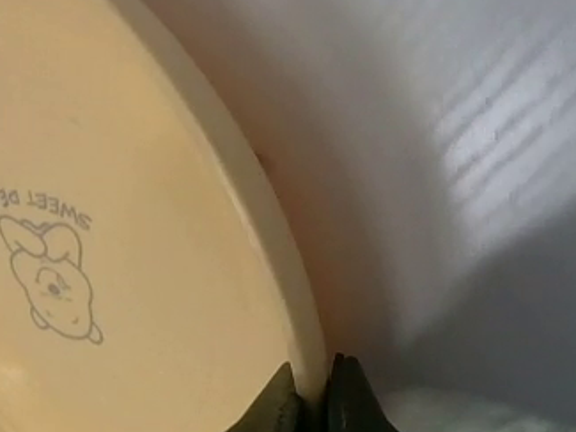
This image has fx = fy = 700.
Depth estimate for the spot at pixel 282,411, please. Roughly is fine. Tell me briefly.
Roughly 11 centimeters from the viewpoint.

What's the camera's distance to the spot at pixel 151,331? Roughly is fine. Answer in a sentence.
The camera is 17 centimeters from the spot at pixel 151,331.

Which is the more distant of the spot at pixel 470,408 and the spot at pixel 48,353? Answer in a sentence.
I think the spot at pixel 48,353.

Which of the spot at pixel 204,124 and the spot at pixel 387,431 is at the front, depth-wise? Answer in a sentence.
I'd say the spot at pixel 387,431.

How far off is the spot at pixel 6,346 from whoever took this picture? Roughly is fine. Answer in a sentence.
It's about 21 centimeters away.

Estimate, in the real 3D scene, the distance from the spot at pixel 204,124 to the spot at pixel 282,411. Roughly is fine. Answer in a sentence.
That's roughly 5 centimeters.

